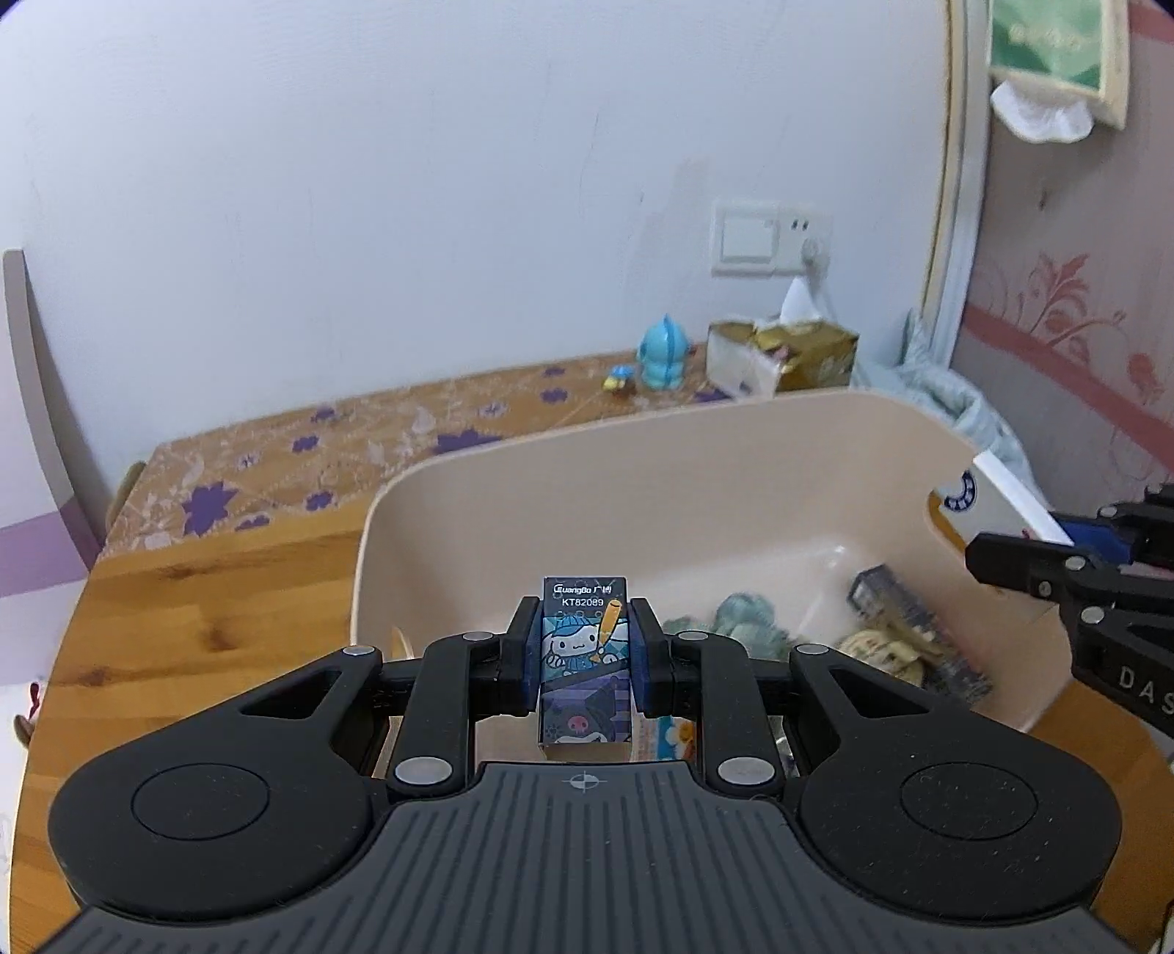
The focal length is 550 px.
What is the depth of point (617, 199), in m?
0.515
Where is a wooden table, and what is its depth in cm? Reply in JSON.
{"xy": [183, 638], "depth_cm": 28.9}
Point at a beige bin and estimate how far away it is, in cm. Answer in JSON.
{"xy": [528, 470], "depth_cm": 25.6}
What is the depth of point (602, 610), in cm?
13.8
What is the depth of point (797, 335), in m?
0.490
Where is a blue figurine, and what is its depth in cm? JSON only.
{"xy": [664, 352], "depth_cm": 51.9}
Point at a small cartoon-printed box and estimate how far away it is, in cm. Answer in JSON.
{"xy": [585, 645], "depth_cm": 13.0}
